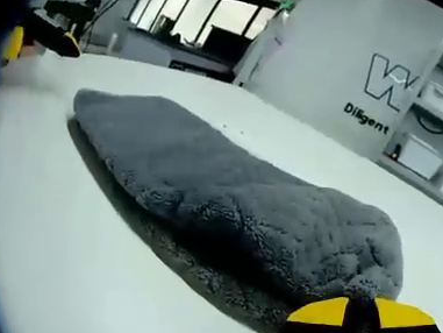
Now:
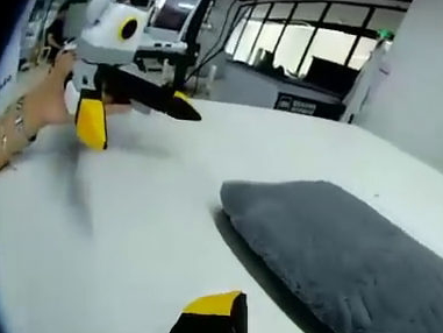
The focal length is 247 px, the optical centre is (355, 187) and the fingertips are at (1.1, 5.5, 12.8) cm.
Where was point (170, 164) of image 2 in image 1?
[50, 94]
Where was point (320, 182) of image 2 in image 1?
[157, 97]
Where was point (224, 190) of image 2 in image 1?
[77, 96]
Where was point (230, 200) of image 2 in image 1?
[79, 103]
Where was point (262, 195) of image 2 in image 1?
[103, 100]
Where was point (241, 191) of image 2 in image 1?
[88, 96]
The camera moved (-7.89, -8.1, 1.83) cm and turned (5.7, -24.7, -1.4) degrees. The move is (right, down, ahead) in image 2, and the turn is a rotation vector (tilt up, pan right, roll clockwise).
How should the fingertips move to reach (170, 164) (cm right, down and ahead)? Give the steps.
Same point in image 1: (50, 94)
Lens distortion: too large to triangulate
Depth by eye ≈ 23.1 cm
Right of the camera ≈ -22.0 cm
Down from the camera ≈ -2.7 cm
Offset = (right, down, depth) - fingertips = (-22.0, -2.7, 23.1) - (1.1, 5.5, 12.8) = (-23.1, -8.2, 10.3) cm
Between the fingers? no
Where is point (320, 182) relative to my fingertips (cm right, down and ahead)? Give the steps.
Same point in image 1: (157, 97)
Lens distortion: too large to triangulate
Depth by eye ≈ 29.7 cm
Right of the camera = (x - centre x) × depth / focal length = (320 - 355) × 29.7 / 247 = -4.2 cm
Down from the camera = (y - centre y) × depth / focal length = (182 - 187) × 29.7 / 247 = -0.6 cm
Offset = (right, down, depth) - fingertips = (-4.2, -0.6, 29.7) - (1.1, 5.5, 12.8) = (-5.3, -6.1, 16.9) cm
Between the fingers? no
